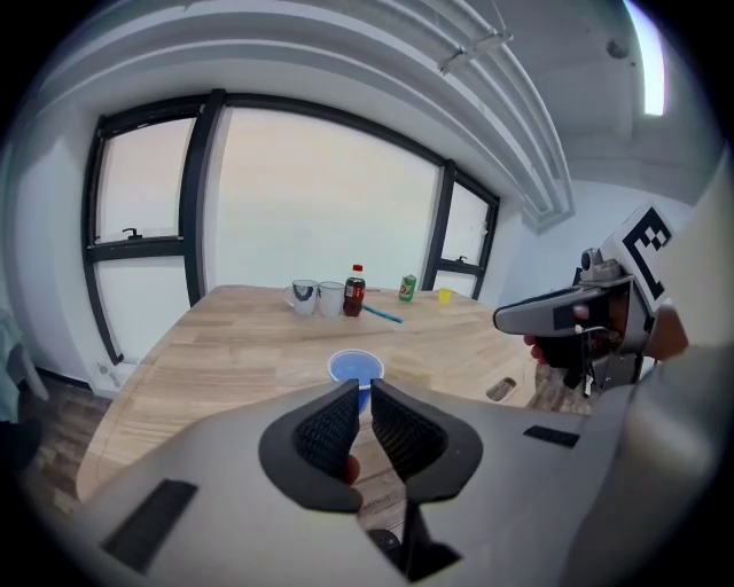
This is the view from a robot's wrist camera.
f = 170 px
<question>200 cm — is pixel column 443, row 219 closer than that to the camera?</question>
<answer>yes</answer>
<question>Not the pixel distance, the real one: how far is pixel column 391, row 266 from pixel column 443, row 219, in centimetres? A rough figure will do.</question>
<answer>60 cm</answer>
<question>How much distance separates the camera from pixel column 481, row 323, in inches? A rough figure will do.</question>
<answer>25 in</answer>
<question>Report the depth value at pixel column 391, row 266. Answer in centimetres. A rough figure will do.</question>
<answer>132 cm</answer>
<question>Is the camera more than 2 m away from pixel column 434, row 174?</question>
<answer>no</answer>
